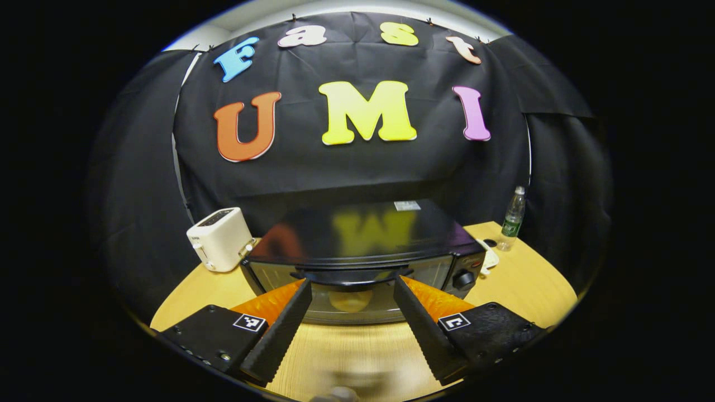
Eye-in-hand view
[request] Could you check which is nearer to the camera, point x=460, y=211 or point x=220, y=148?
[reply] Point x=220, y=148.
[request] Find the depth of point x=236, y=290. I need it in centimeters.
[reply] Approximately 33.0 cm.
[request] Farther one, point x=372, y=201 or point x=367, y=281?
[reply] Point x=372, y=201.
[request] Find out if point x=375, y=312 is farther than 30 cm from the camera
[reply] No.
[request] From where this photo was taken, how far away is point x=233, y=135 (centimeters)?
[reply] Approximately 50.9 cm.
